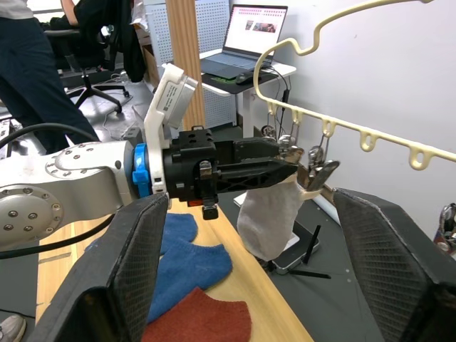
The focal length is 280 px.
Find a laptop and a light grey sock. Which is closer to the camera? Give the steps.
Laptop: at (255, 25), depth ~ 129.5 cm
Light grey sock: at (269, 208), depth ~ 30.8 cm
Compare the depths: 30.8 < 129.5
Closer to the camera: light grey sock
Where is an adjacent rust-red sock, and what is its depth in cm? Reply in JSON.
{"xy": [201, 318], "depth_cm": 34.6}
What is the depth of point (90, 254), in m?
0.066
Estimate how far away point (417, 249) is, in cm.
6.5
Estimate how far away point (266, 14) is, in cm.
125.3
